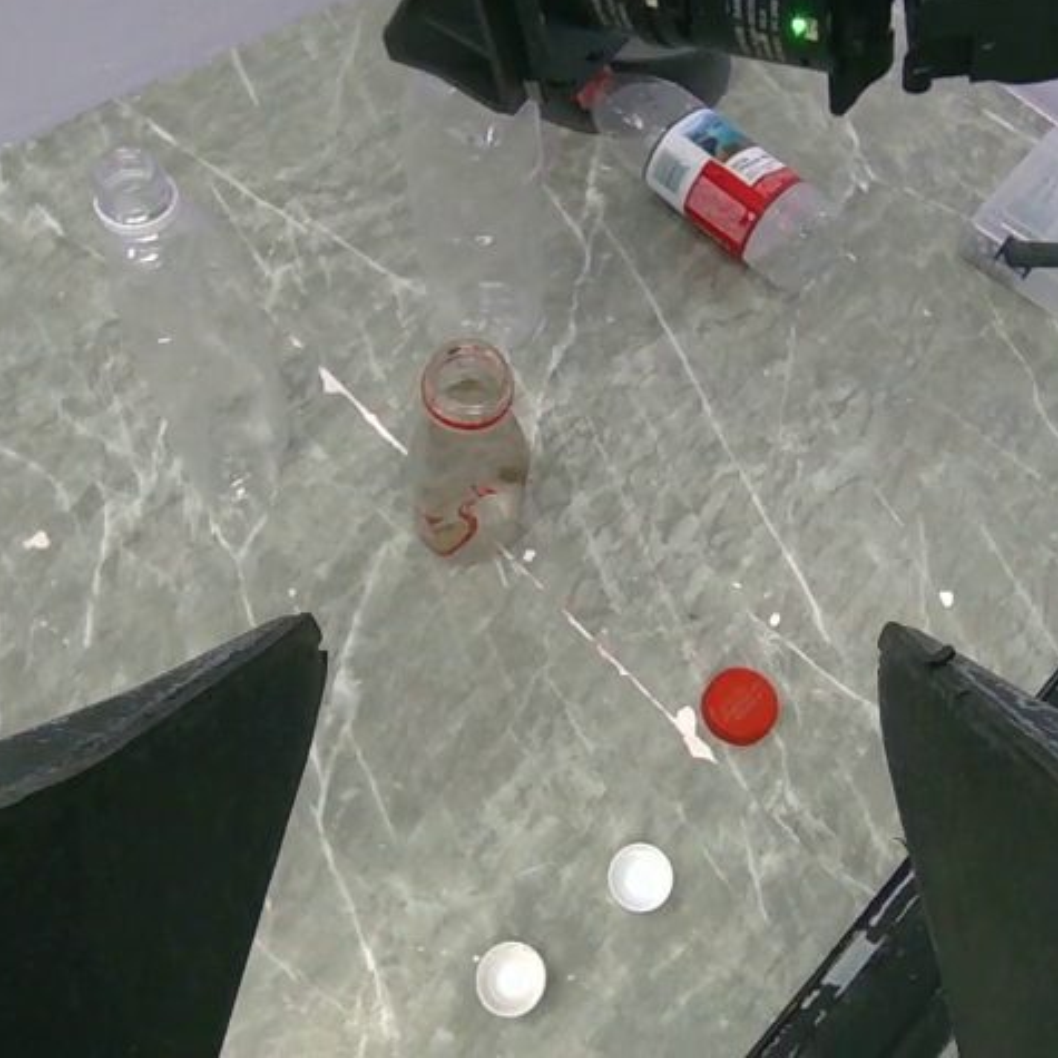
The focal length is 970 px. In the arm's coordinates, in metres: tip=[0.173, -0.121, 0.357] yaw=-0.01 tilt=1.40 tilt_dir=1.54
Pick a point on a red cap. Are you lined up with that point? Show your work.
Red cap: at (740, 696)
Going straight down, the gripper lands at: (528, 927)
Gap right in the image ≈ 0.104 m
Gap up in the image ≈ 0.116 m
Image right, in the arm's axes = (cos(yaw), sin(yaw)) = (cos(-0.01), sin(-0.01)) = (1.000, -0.010)
Image up, in the arm's axes = (-sin(yaw), cos(yaw)) = (0.010, 1.000)
Move = gap right × image right + gap up × image up = 0.104 × (1.000, -0.010) + 0.116 × (0.010, 1.000) = (0.105, 0.115) m
Target = tip + move = (0.173, -0.121) + (0.105, 0.115) = (0.278, -0.006) m
Length of the move = √(0.105² + 0.115²) = 0.156 m
Lined up (within 0.02 m)? 0.156 ≥ 0.02, so no
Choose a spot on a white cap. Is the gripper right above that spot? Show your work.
White cap: at (642, 867)
Going straight down, the gripper lands at: (528, 927)
Gap right in the image ≈ 0.052 m
Gap up in the image ≈ 0.027 m
Image right, in the arm's axes = (cos(yaw), sin(yaw)) = (cos(-0.01), sin(-0.01)) = (1.000, -0.010)
Image up, in the arm's axes = (-sin(yaw), cos(yaw)) = (0.010, 1.000)
Move = gap right × image right + gap up × image up = 0.052 × (1.000, -0.010) + 0.027 × (0.010, 1.000) = (0.052, 0.026) m
Target = tip + move = (0.173, -0.121) + (0.052, 0.026) = (0.225, -0.095) m
Length of the move = √(0.052² + 0.026²) = 0.058 m
Lined up (within 0.02 m)? 0.058 ≥ 0.02, so no
